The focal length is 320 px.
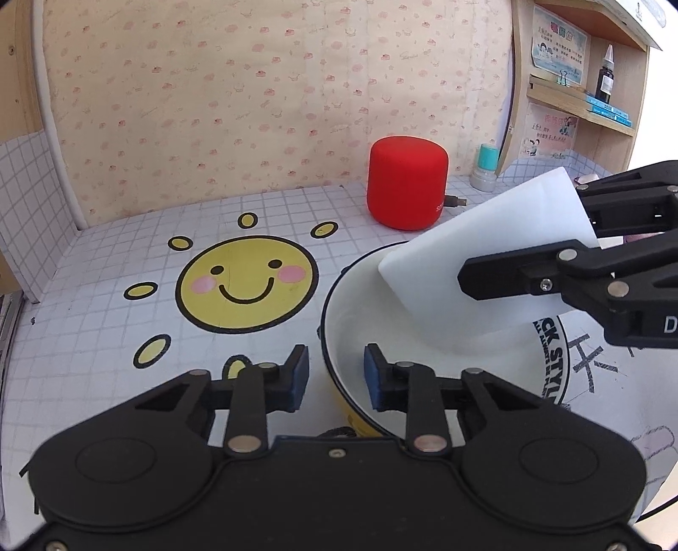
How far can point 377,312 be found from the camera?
0.161 meters

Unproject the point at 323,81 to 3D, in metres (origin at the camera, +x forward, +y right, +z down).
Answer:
(0.298, -0.014, -0.216)

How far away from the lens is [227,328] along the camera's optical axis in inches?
8.18

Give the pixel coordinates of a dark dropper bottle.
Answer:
(606, 76)

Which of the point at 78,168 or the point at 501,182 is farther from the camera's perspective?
the point at 501,182

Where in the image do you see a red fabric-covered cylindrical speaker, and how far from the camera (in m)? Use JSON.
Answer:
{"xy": [407, 182], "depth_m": 0.267}

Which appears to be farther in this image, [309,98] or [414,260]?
[309,98]

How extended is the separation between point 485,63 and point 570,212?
0.352m

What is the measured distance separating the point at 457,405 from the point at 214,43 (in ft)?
1.159

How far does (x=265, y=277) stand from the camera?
0.820 ft

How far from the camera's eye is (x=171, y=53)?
227 millimetres

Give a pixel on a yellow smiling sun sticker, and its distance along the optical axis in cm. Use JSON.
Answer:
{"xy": [246, 284], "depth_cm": 24.3}

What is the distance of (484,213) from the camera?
0.115 metres

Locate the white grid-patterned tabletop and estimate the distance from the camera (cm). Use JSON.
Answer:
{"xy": [106, 322], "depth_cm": 20.3}

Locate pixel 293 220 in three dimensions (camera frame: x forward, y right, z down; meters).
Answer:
(0.321, -0.045, -0.059)

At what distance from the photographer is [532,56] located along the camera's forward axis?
0.953 feet

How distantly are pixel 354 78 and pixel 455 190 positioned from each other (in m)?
0.195

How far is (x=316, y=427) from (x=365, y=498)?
0.396ft

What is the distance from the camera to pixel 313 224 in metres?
0.313

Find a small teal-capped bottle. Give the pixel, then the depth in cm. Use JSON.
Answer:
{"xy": [486, 166], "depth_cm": 37.3}

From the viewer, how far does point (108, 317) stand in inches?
8.14

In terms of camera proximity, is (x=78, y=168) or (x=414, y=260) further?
(x=78, y=168)
